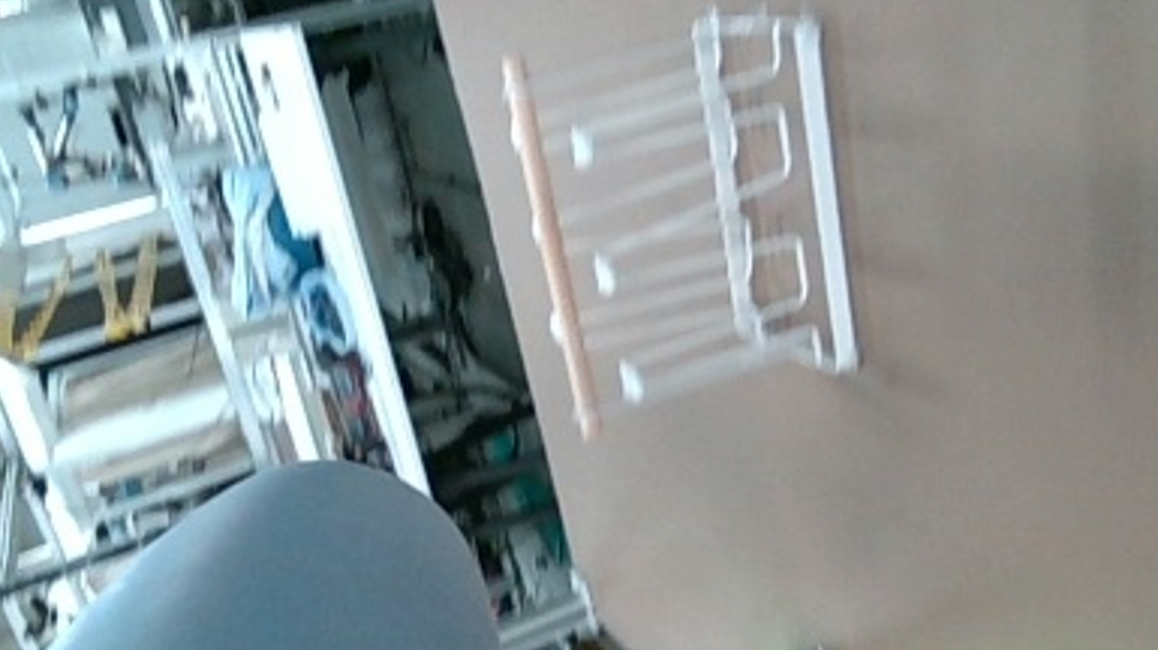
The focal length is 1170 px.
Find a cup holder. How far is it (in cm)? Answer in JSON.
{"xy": [687, 224], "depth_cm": 96.3}
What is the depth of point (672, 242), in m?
0.997
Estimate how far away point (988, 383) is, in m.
0.685
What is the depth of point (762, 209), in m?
0.855
